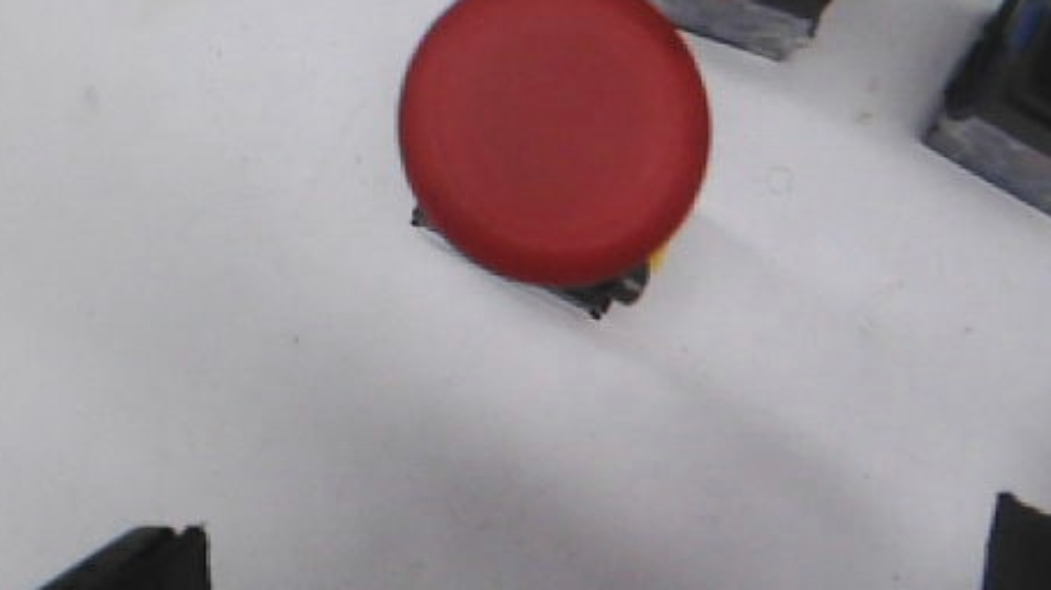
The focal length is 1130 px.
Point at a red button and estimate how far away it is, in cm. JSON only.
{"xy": [552, 98], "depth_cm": 13.8}
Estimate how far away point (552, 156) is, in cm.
13.7
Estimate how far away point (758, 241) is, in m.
0.214
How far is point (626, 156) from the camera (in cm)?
13.8
